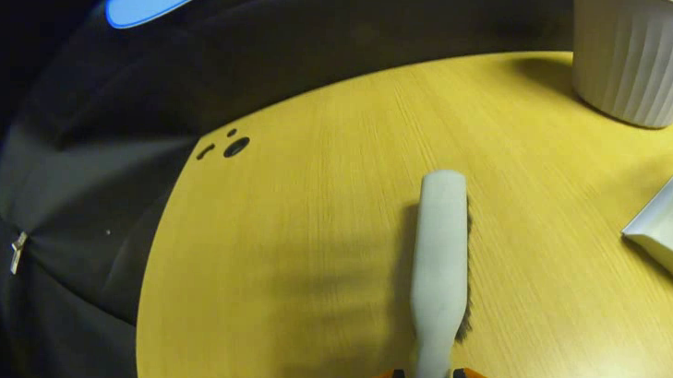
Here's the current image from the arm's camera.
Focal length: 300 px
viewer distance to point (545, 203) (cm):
20
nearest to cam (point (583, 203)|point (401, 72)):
point (583, 203)
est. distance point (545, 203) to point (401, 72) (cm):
36
